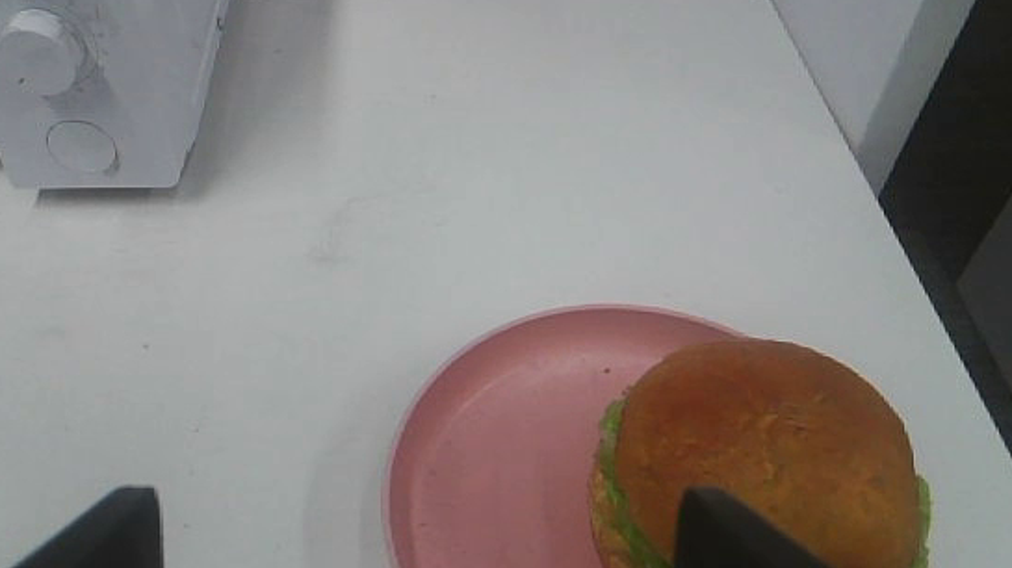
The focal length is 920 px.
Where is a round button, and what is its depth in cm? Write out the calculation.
Pixel: (80, 145)
Edges: (49, 147), (116, 147)
Size in pixels = 116 - 49 = 67 px
Real size ≈ 3.5 cm
Distance from the camera = focal length × real size / size in pixels = 920 × 3.5 / 67 = 48.1 cm
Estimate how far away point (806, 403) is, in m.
0.30
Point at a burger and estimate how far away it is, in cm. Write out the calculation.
Pixel: (765, 420)
Edges: (590, 508), (912, 461)
Size in pixels = √((912 - 590)² + (508 - 461)²) = 325 px
Real size ≈ 11.7 cm
Distance from the camera = focal length × real size / size in pixels = 920 × 11.7 / 325 = 33.1 cm
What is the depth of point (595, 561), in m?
0.38
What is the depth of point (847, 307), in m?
0.48
